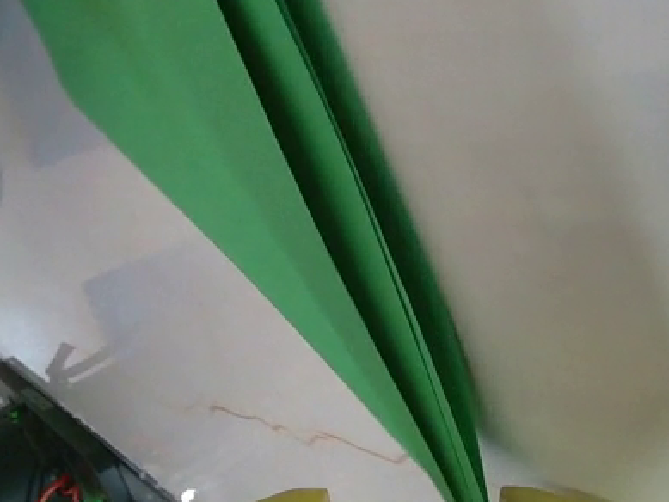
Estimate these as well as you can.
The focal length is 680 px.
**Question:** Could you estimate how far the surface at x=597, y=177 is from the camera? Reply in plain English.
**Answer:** The depth is 6.5cm.

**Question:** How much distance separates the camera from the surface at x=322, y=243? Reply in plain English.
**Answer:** That's 10.1cm.

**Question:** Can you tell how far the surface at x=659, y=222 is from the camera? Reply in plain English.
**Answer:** 6.1cm.

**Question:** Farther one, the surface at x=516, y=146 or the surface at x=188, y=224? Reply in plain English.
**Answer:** The surface at x=188, y=224 sits farther back.

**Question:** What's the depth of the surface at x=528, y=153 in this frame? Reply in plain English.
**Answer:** Depth: 7.0cm.

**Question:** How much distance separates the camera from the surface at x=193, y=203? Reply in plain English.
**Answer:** 13.5cm, roughly.

